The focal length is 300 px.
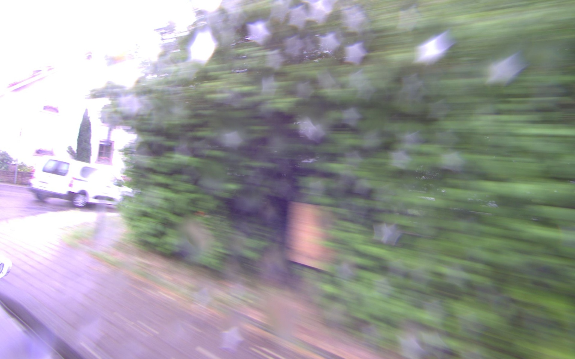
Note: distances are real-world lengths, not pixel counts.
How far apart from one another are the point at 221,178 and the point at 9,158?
21133 millimetres

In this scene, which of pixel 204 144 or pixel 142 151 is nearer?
pixel 204 144

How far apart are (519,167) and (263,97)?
233 cm

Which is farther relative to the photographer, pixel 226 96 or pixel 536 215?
pixel 226 96

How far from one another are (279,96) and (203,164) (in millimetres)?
1522

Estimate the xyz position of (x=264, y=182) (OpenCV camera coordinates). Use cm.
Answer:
(-32, -6, 380)

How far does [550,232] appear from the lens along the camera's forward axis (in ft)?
7.03

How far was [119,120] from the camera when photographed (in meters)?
4.10

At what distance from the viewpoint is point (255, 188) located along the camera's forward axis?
3.77 meters

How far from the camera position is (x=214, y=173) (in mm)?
3884

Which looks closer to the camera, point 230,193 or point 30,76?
point 230,193

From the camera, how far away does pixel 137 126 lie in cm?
398

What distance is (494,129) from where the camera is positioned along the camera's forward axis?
2.35m

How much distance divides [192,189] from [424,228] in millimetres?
2787

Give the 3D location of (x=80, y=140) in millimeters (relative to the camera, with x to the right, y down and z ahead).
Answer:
(-14484, -3138, 20544)

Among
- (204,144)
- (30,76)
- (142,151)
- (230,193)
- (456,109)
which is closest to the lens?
(456,109)

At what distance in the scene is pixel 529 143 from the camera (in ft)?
7.29

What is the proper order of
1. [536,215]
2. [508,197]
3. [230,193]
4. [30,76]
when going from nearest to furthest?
[508,197] → [536,215] → [230,193] → [30,76]

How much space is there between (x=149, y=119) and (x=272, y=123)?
1645mm

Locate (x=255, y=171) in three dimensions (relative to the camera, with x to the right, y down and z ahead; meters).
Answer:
(-0.49, -0.22, 4.36)

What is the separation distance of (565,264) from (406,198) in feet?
3.53

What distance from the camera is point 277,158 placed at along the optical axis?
368 cm

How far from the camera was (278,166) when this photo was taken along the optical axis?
380 centimetres
